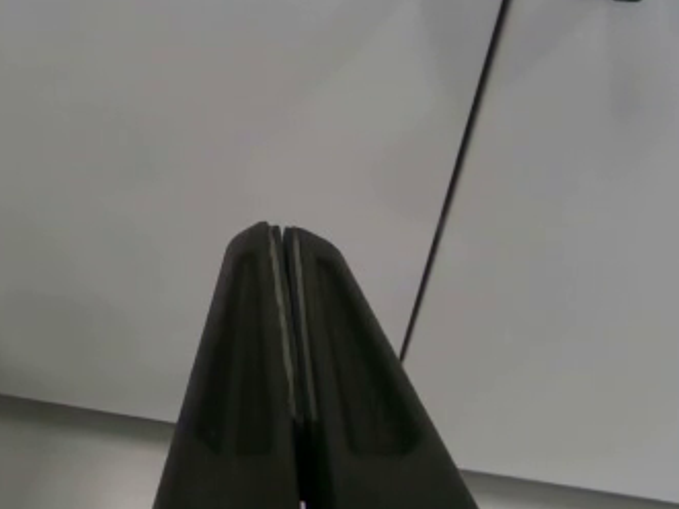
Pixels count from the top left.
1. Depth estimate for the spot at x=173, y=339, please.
54 centimeters
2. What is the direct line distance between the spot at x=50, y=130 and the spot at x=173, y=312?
18 centimeters
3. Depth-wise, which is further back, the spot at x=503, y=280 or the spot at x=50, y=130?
the spot at x=503, y=280
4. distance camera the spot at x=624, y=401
56 centimeters
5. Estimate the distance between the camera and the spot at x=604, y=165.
39 centimeters
